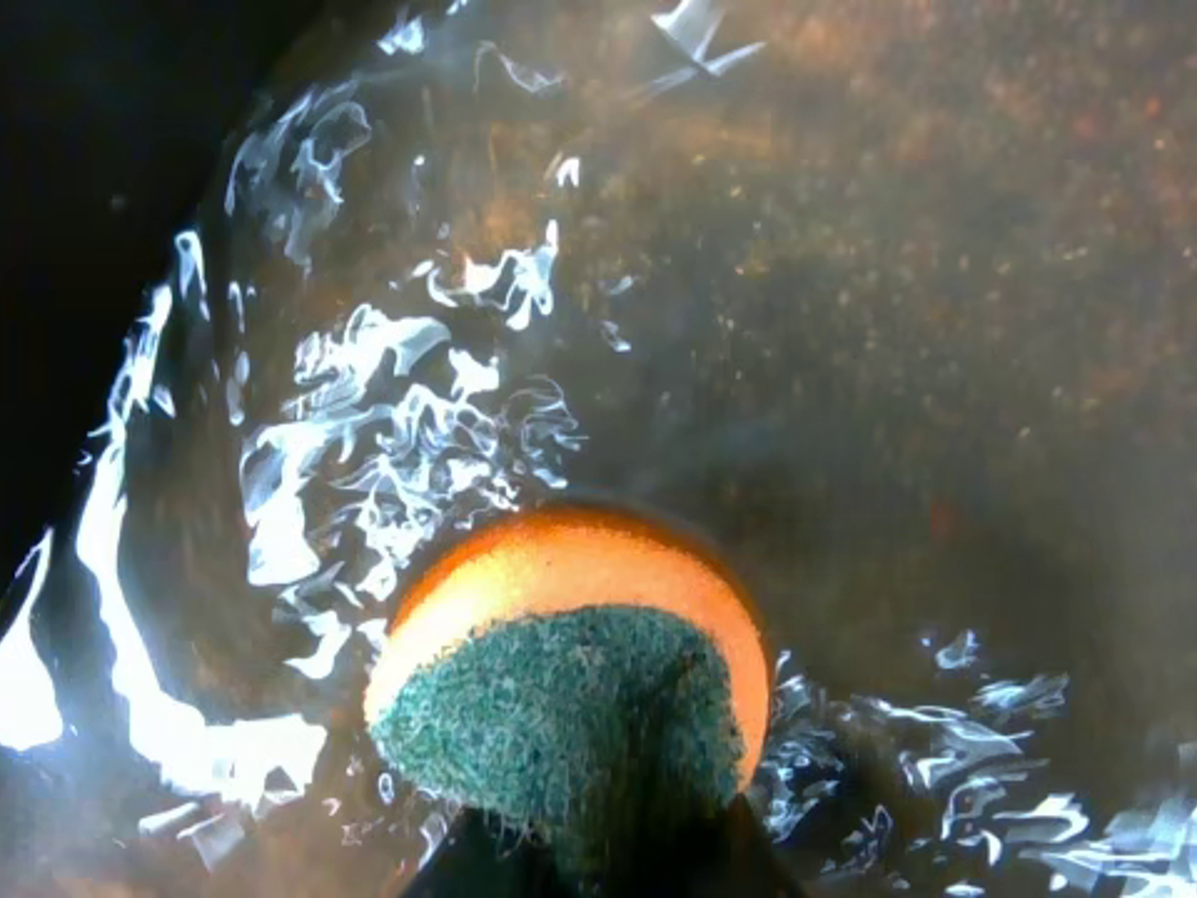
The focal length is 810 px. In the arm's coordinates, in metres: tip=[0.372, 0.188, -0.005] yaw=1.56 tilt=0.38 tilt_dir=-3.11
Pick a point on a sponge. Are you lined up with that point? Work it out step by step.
Sponge: at (559, 687)
Going straight down, the gripper lands at: (602, 728)
Error right in the image ≈ -0.004 m
Error up in the image ≈ 0.011 m
Image right, in the arm's axes = (cos(yaw), sin(yaw)) = (cos(1.56), sin(1.56)) = (0.011, 1.000)
Image up, in the arm's axes = (-sin(yaw), cos(yaw)) = (-1.000, 0.011)
Move = error right × image right + error up × image up = -0.004 × (0.011, 1.000) + 0.011 × (-1.000, 0.011) = (-0.011, -0.004) m
New position = tip + move = (0.372, 0.188) + (-0.011, -0.004) = (0.361, 0.184) m
Distance to move = √((-0.011)² + (-0.004)²) = 0.012 m
Lined up (within 0.02 m)? 0.012 < 0.02, so yes
